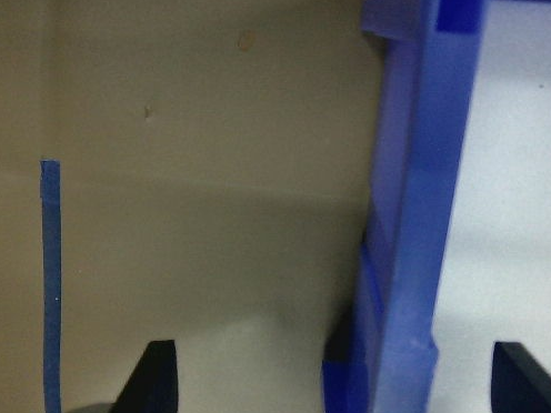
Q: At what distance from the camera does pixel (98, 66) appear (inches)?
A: 9.2 inches
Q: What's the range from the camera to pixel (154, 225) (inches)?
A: 10.1 inches
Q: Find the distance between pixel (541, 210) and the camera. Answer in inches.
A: 9.1 inches
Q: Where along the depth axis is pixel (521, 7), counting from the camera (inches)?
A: 8.3 inches
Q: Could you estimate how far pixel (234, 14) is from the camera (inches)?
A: 8.8 inches
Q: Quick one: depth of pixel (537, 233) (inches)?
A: 9.5 inches
